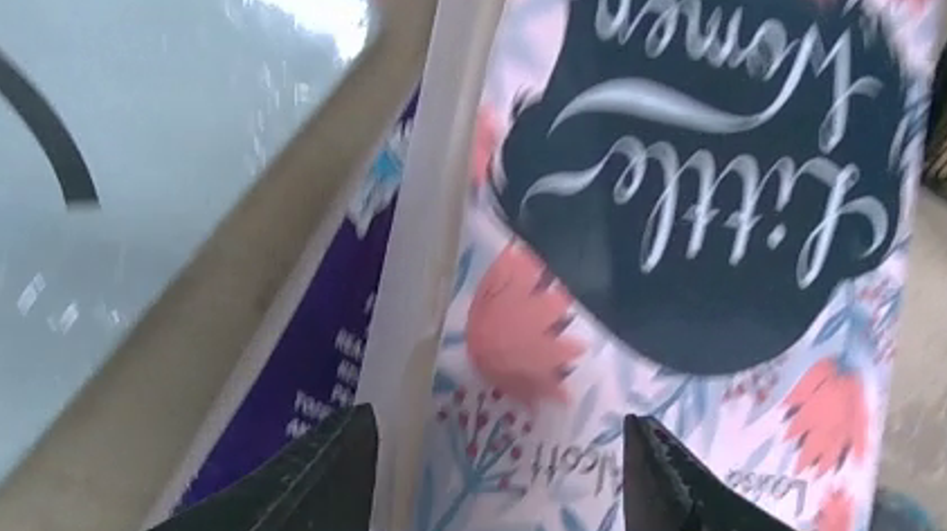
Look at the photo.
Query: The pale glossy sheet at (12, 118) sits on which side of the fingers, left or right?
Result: left
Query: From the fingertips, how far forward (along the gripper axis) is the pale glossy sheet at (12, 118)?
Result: 0.051 m
